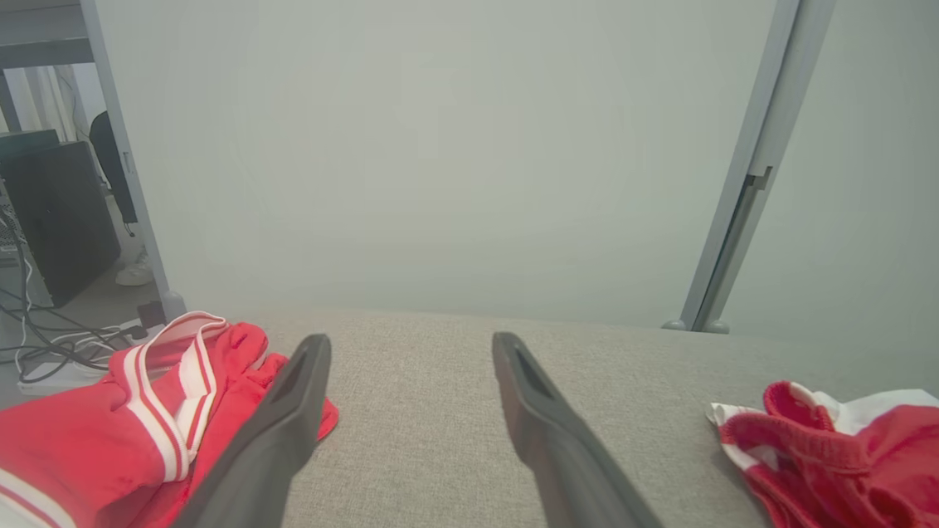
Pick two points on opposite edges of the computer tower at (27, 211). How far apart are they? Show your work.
True span: about 47.1 cm
Edge pixels: (10, 155), (57, 306)
Span in the image = sqrt((57 - 10)^2 + (306 - 155)^2) = 158 px
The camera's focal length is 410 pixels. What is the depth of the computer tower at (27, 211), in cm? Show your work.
Depth = focal length * true span / span in the image = 410 * 47.1 / 158 = 122.2 cm
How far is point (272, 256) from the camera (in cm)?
75.6
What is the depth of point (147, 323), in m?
1.13
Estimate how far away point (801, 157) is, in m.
0.57
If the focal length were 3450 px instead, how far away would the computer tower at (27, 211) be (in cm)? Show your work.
Depth = focal length * true span / span in the image = 3450 * 47.1 / 158 = 1028.4 cm
